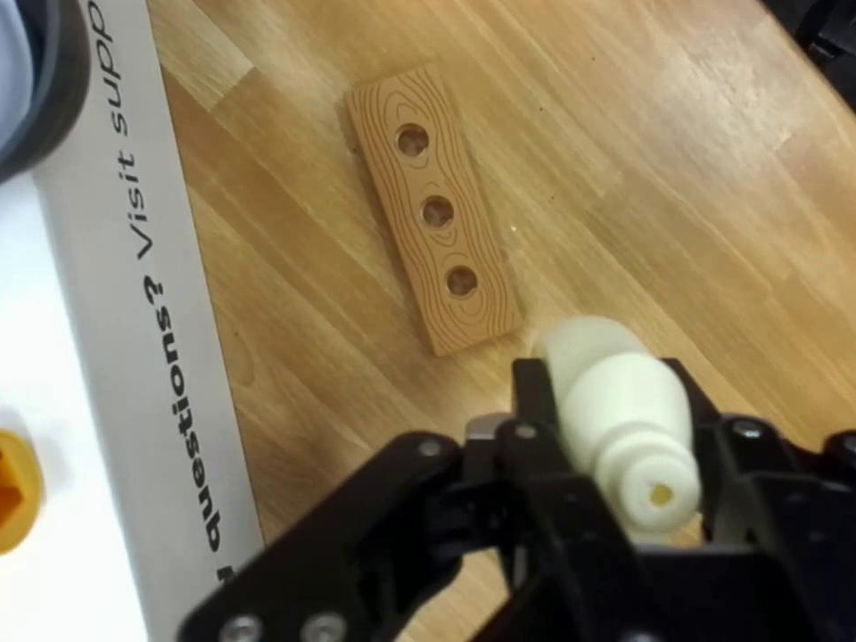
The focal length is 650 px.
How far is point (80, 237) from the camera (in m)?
0.18
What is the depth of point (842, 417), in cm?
30.2
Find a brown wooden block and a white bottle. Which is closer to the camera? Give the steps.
Brown wooden block: pixel (400, 108), depth ≈ 26.3 cm
White bottle: pixel (619, 390), depth ≈ 13.5 cm
Depths: 13.5 < 26.3
Answer: white bottle
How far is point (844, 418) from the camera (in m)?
0.30
